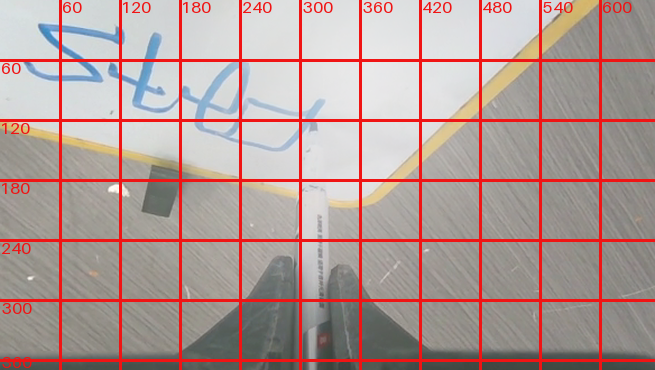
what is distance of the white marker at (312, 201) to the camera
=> 14.8 centimeters
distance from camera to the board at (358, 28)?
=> 14.3 centimeters
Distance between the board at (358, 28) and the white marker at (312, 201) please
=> 5.2 centimeters
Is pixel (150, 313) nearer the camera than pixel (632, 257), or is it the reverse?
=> Pixel (150, 313)
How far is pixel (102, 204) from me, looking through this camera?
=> 23.7 centimeters
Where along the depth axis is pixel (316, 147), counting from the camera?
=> 16.5 centimeters
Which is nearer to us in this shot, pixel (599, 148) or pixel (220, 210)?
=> Pixel (220, 210)
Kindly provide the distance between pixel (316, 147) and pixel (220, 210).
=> 10.4 centimeters
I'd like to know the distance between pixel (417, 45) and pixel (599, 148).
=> 20.6 centimeters
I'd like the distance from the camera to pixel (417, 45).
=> 14.7 centimeters
